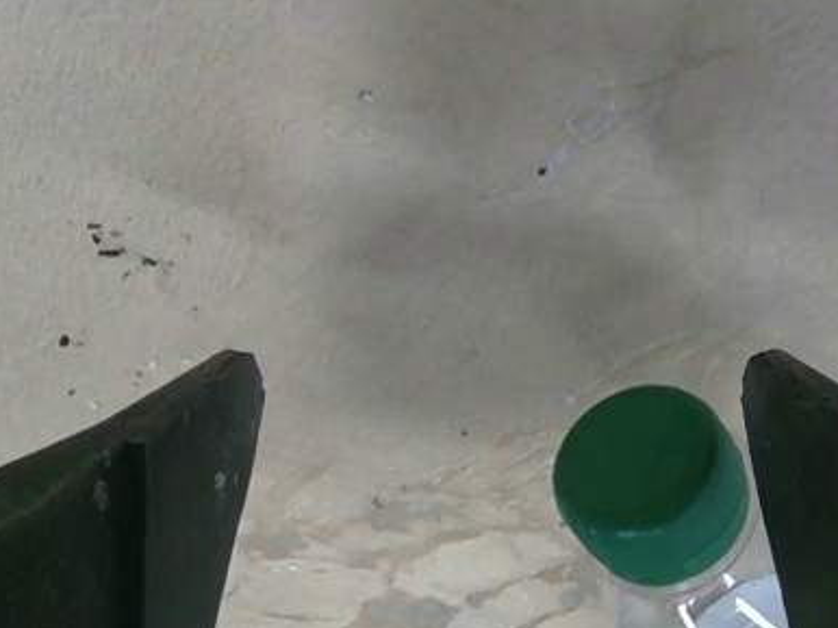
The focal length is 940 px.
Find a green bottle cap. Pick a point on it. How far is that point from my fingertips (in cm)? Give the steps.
Where the fingertips would meet: pixel (500, 371), depth ≈ 15.0 cm
Green bottle cap: pixel (650, 476), depth ≈ 15.5 cm
Forward = object depth − fingertip depth = 15.5 − 15.0 = 0.5 cm
Right of the fingertips ≈ 2.5 cm
Down from the fingertips ≈ 1.8 cm
Straight-line distance = √(forward² + right² + down²) = √(0.5² + 2.5² + 1.8²) = 3.1 cm
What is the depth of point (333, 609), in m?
0.241
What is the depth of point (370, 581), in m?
0.234
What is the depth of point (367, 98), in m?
0.149
